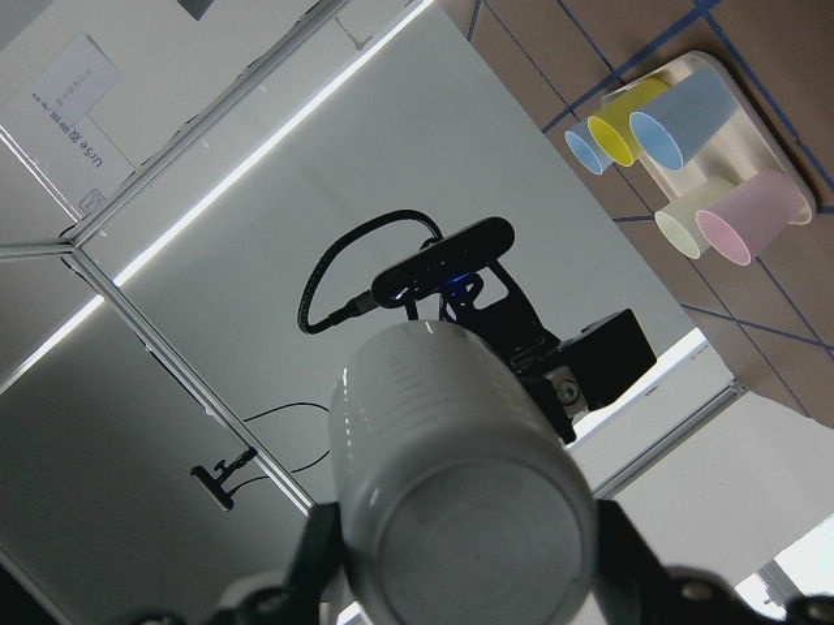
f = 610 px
<question>Jaw opening for the IKEA cup near (675, 124)? Reply in plain English.</question>
<answer>A grasp on the IKEA cup near (675, 124) requires a jaw opening of about 6.4 cm.</answer>
<question>Please tell me the depth of the IKEA cup near (675, 124) as seen from the camera. Reply in plain English.</question>
<answer>The camera is separated from the IKEA cup near (675, 124) by 58.1 cm.</answer>
